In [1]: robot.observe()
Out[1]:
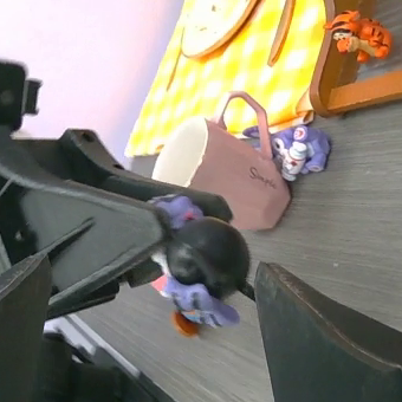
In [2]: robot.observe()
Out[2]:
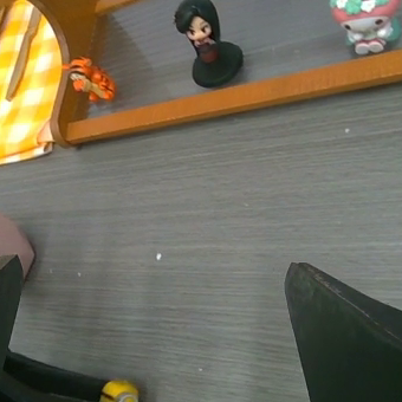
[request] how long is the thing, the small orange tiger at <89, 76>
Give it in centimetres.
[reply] 5.0
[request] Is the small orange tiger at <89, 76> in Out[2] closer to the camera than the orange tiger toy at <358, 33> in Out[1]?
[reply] no
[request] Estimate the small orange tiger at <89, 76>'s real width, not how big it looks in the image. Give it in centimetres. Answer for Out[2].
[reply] 2.9
